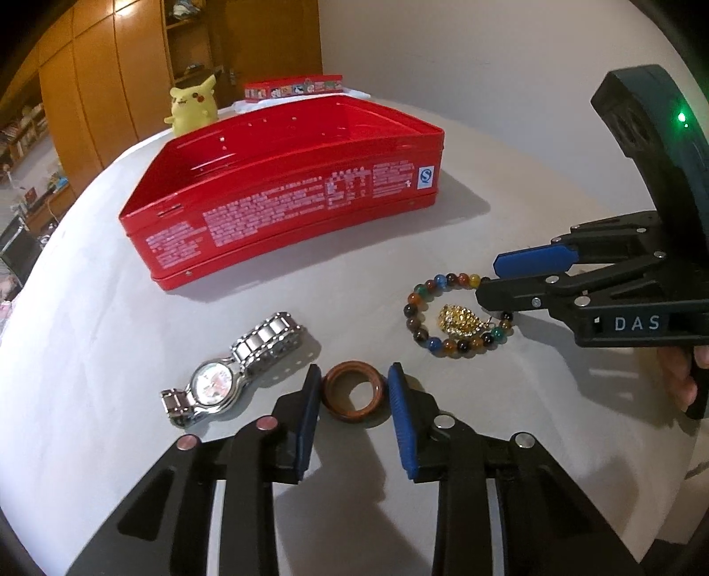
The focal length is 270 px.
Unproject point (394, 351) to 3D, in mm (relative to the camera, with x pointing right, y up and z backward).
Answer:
(20, -25, -135)

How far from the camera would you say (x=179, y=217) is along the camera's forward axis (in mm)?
137

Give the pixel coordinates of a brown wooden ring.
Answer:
(352, 392)

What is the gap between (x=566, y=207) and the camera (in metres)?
0.241

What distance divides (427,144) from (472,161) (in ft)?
0.562

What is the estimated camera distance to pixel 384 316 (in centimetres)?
14.9

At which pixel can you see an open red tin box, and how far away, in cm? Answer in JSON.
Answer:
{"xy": [283, 195], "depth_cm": 16.1}

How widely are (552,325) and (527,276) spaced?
0.050m

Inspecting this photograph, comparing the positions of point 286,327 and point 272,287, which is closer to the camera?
point 286,327

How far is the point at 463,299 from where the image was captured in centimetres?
15.5

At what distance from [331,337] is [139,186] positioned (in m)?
0.200

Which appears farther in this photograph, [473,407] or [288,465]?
[473,407]

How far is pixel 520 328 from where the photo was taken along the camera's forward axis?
14.0 centimetres

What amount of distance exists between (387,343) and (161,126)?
2243 millimetres

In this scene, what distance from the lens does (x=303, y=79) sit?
0.555 m

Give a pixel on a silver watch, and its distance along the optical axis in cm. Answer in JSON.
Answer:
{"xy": [234, 367], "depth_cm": 12.4}

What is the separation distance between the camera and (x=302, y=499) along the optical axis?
0.090 meters

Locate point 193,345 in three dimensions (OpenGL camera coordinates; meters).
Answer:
(-0.095, -0.026, -0.138)

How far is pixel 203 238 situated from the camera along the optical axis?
15.6 centimetres

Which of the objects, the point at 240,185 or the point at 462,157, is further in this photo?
the point at 462,157
